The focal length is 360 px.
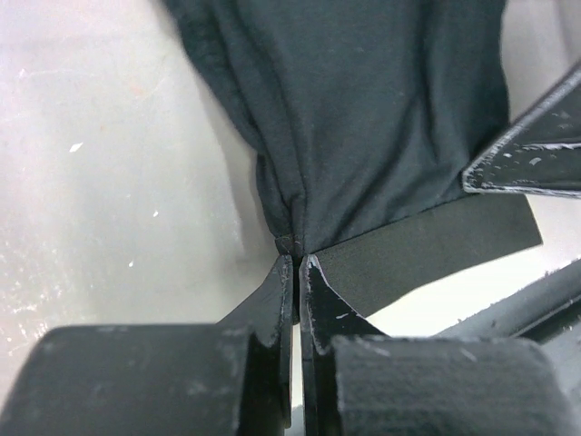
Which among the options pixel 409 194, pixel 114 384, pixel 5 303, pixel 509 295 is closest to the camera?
pixel 114 384

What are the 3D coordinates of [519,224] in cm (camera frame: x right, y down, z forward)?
(13.8, 0.4, 21.6)

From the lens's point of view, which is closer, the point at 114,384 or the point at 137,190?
the point at 114,384

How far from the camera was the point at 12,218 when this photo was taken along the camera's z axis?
13.3 centimetres

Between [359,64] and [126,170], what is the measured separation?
0.123 meters

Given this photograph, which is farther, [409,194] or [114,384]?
[409,194]

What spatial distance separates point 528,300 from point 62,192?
0.277 metres

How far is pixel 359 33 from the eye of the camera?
0.180 meters

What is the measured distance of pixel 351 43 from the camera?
179 mm

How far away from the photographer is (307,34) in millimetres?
168

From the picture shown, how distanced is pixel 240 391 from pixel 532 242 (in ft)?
0.799

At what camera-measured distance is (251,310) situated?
3.51 inches

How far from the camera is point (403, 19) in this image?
0.622 feet

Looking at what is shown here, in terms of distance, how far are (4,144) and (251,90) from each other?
3.87 inches

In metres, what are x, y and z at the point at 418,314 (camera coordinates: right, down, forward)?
(0.070, 0.054, 0.200)

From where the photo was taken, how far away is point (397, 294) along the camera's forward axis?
0.184 metres

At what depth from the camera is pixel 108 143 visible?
5.71 inches

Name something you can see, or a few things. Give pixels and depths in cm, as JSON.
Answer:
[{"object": "cloth", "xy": [362, 118], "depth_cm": 17.9}]
